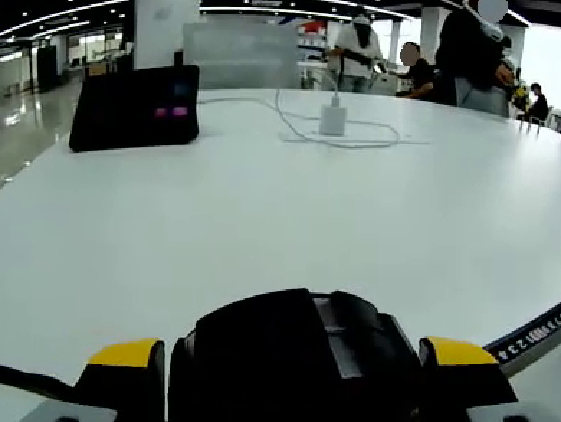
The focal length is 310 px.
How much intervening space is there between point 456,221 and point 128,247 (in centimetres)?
32.6

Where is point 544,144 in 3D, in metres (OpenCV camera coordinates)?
(0.937, -0.232, 0.766)

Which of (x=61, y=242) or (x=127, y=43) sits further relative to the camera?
(x=127, y=43)

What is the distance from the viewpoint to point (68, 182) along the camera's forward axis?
33.7 cm

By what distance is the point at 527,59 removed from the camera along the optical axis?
3812 mm

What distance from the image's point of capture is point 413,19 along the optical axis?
480.1 cm

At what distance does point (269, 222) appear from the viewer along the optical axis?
0.279 m

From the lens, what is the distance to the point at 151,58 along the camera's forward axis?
4.024 meters

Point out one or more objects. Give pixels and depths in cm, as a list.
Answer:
- tape measure (288, 405): 6.1 cm

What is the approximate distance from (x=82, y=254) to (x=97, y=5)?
21.258 feet

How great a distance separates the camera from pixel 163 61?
162.17 inches

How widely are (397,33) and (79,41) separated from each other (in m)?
6.331

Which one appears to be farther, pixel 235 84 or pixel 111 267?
pixel 235 84

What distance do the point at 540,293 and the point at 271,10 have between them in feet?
20.551

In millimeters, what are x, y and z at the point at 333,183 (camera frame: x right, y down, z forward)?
(62, -33, 360)

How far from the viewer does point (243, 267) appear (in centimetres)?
22.5

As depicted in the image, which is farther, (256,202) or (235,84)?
(235,84)

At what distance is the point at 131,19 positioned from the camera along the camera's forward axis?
4.013 metres
